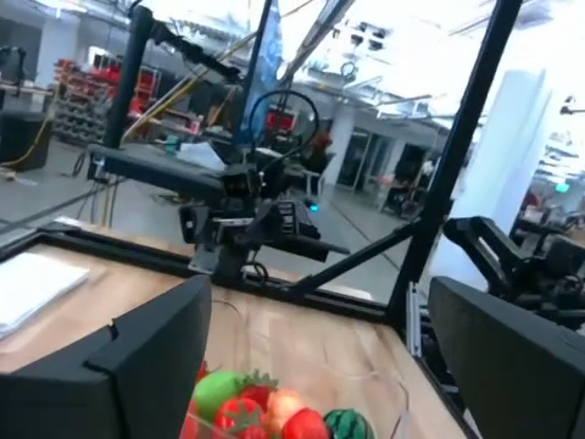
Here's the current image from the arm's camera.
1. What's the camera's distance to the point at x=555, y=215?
Looks like 419.7 cm.
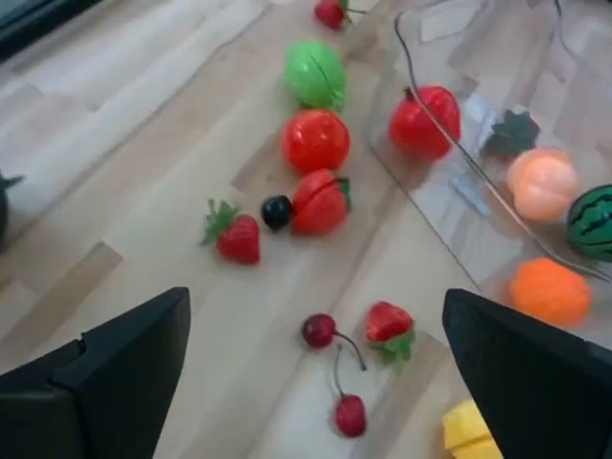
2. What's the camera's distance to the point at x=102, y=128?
Looks like 33.0 cm.
